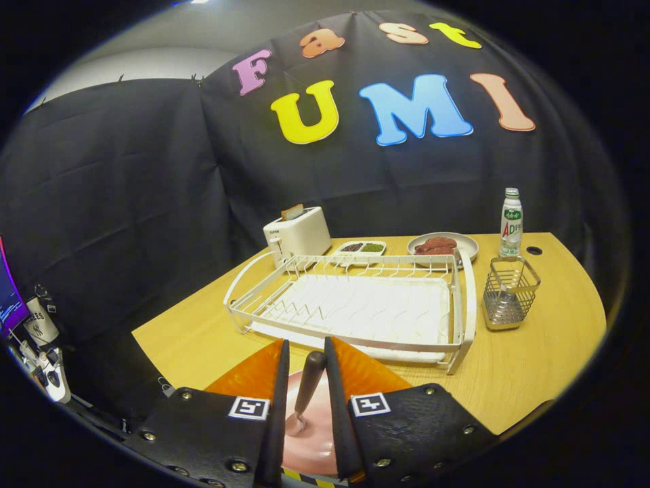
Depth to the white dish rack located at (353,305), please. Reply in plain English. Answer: In this image, the depth of the white dish rack located at (353,305) is roughly 40.3 cm.
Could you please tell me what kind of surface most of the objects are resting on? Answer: A light wood-coloured table
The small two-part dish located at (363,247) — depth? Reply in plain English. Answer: The small two-part dish located at (363,247) appears at a camera distance of 68.6 cm.
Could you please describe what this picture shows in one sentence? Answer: A fisheye view shows a gripper holding a dark-handled utensil over something pink, in front of a table with a white dish rack, a toaster, dishes of food, a bottle and a wire basket, with colourful letters reading "Fast UMI" on a black curtain behind.
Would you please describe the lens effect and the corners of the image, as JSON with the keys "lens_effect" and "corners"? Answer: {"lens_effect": "wide-angle fisheye distortion", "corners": "black"}
